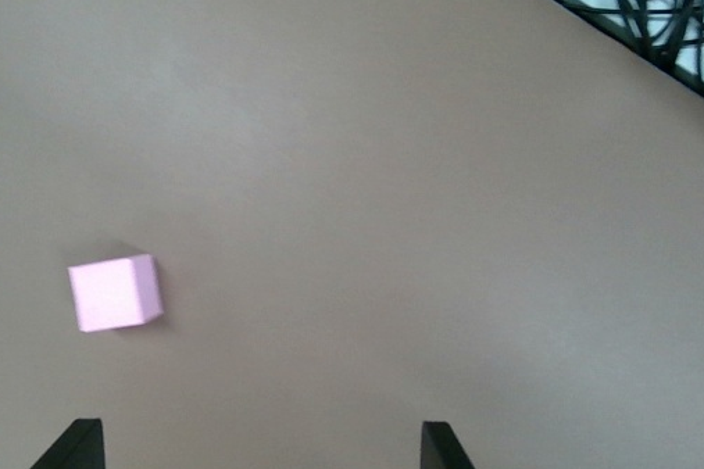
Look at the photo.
In the real world, how wide is the purple block in cm? Digits only. Answer: 8
